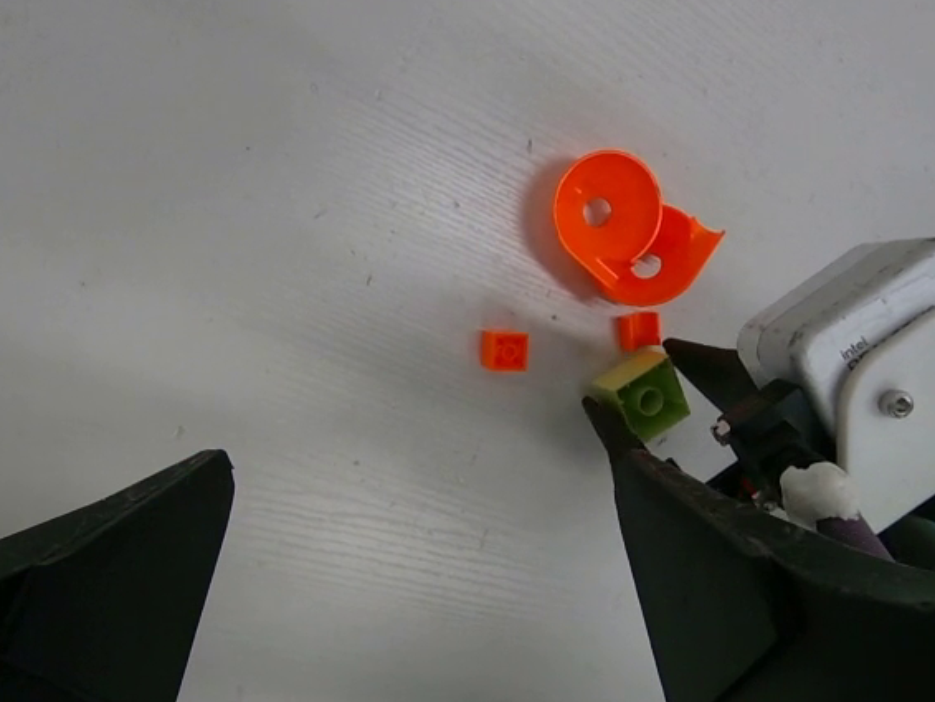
**Question:** Is the small orange stub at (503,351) located at a straight-line distance greater than 0.2m from the gripper's fingertips?
**Answer:** No

**Question:** Which horizontal direction in the frame should the gripper slide to line up with the orange disc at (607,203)?
**Answer:** right

**Question:** In the image, does the small orange stub appear up or down from the orange disc?
**Answer:** down

**Question:** Say the robot moves its gripper 0.2m forward in the direction it's pointing. Would the fingertips end up past where they'd be level with the orange disc?
**Answer:** Yes

